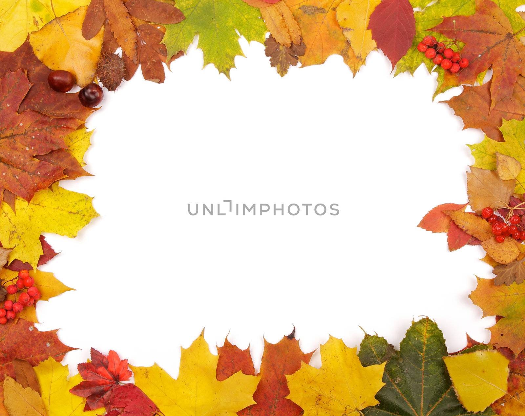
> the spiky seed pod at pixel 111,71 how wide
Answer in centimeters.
2.8 cm
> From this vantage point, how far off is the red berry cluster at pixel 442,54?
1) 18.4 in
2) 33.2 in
1
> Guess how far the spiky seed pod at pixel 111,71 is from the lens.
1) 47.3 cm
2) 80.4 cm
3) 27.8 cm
1
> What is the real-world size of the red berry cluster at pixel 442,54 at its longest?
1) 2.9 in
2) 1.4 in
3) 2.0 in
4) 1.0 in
3
